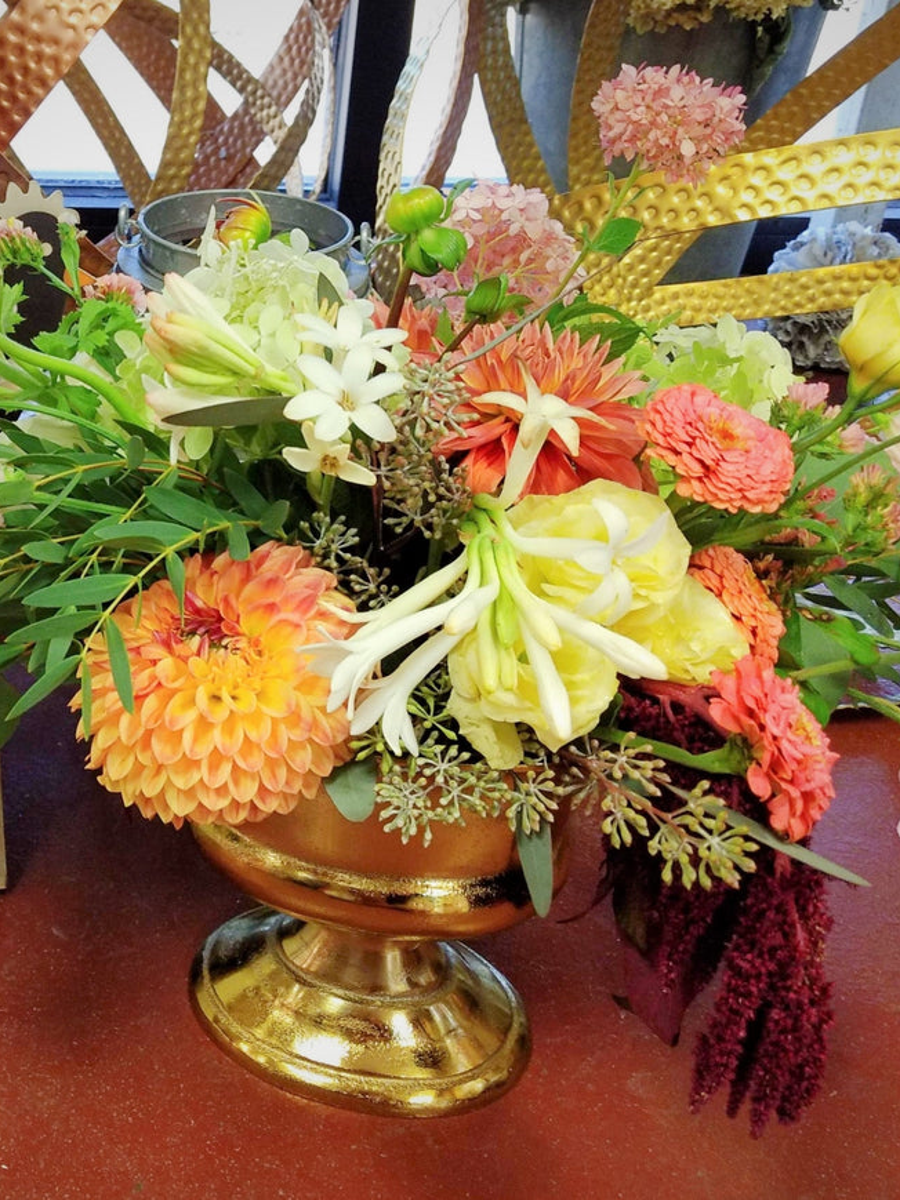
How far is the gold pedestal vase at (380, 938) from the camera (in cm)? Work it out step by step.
Endpoints: (189, 989), (516, 989)
True span ≈ 13.2 cm
Span in the image = 516 - 189 = 327 px
Focal length ≈ 1330 px
Depth = focal length × true span / span in the image = 1330 × 13.2 / 327 = 53.7 cm
